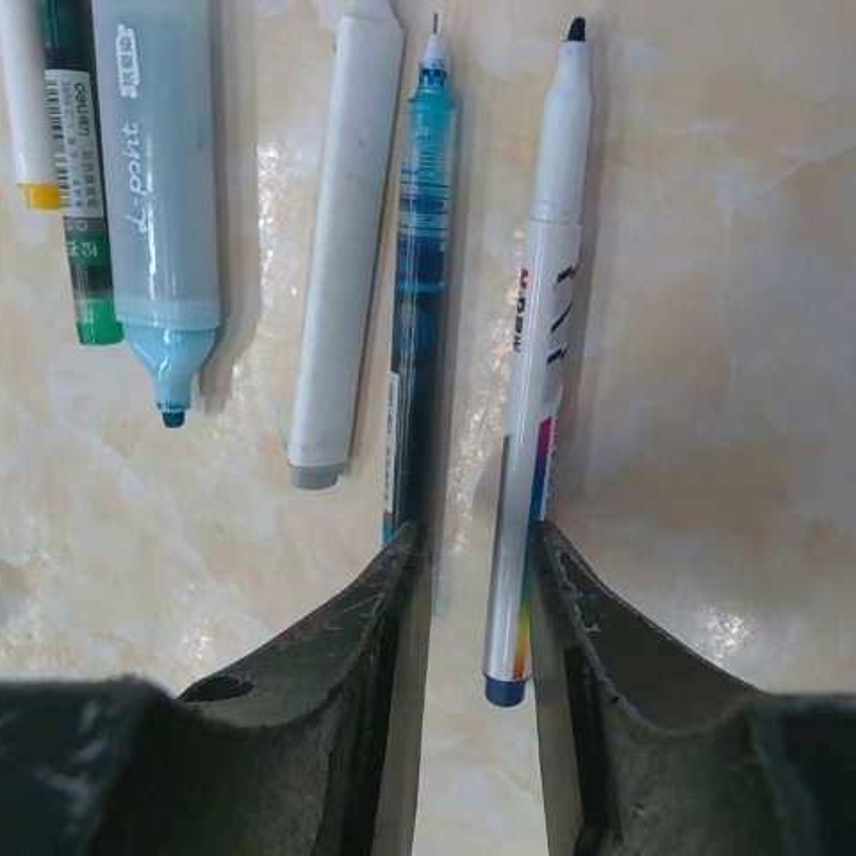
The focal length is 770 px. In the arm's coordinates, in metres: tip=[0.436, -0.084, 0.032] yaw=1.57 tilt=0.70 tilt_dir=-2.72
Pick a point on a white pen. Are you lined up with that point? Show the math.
White pen: pixel (550, 257)
Spot straight below the gripper: (491, 528)
Gap right in the picture ≈ 0.011 m
Gap up in the picture ≈ 0.053 m
Picture right, in the arm's axes = (cos(yaw), sin(yaw)) = (cos(1.57), sin(1.57)) = (0.001, 1.000)
Picture up, in the arm's axes = (-sin(yaw), cos(yaw)) = (-1.000, 0.001)
Move = gap right * picture right + gap up * picture up = 0.011 * (0.001, 1.000) + 0.053 * (-1.000, 0.001) = (-0.053, 0.011) m
New position = tip + move = (0.436, -0.084) + (-0.053, 0.011) = (0.383, -0.073) m
Length of the move = sqrt((-0.053)^2 + 0.011^2) = 0.054 m
Lined up (within 0.02 m)? 0.054 >= 0.02, so no
